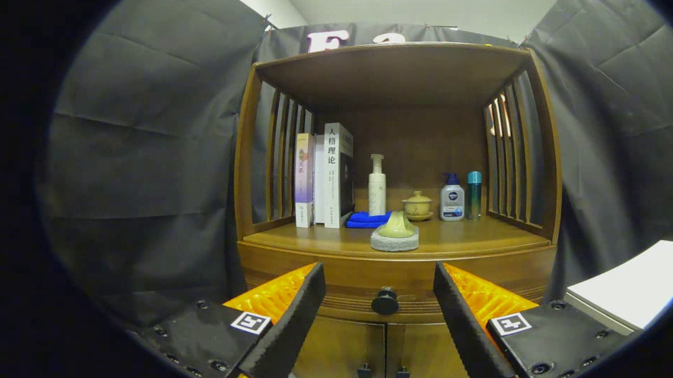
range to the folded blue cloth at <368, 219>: 0.505 m.
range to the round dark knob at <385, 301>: 0.268 m.
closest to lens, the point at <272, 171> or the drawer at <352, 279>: The drawer at <352, 279>.
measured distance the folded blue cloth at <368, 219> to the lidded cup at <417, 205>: 0.142 m.
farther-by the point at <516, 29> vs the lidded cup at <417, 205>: 0.594 m.
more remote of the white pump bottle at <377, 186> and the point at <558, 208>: The white pump bottle at <377, 186>.
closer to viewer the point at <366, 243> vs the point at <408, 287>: The point at <408, 287>.
